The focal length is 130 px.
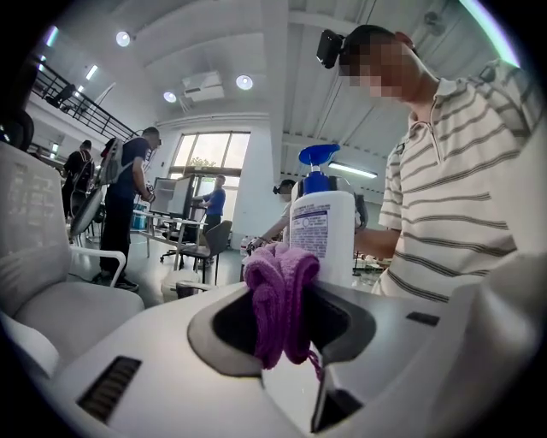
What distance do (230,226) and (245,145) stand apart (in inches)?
162.57

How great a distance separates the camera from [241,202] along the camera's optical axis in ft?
13.146

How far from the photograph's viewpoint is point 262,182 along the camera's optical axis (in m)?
4.037

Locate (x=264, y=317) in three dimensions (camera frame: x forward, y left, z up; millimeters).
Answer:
(74, 7, -67)

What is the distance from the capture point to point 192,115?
378.8 cm

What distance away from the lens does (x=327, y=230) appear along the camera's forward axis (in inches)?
3.94

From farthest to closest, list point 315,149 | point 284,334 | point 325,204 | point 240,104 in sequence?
1. point 240,104
2. point 315,149
3. point 325,204
4. point 284,334

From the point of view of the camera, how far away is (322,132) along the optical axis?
1965mm

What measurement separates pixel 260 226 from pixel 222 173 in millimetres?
2407

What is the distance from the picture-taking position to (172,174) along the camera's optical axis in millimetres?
4315

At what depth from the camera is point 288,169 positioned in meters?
3.659

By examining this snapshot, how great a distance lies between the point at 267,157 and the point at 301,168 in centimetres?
131.3

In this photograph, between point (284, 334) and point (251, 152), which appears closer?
point (284, 334)

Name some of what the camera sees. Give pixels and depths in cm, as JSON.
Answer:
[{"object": "purple cloth", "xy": [279, 294], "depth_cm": 7.5}]

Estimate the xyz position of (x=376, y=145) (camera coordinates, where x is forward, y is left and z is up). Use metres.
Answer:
(1.957, -1.983, 1.435)

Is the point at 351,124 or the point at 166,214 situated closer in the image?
the point at 166,214

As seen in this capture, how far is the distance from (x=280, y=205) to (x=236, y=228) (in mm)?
1568

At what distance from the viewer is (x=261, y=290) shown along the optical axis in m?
0.076
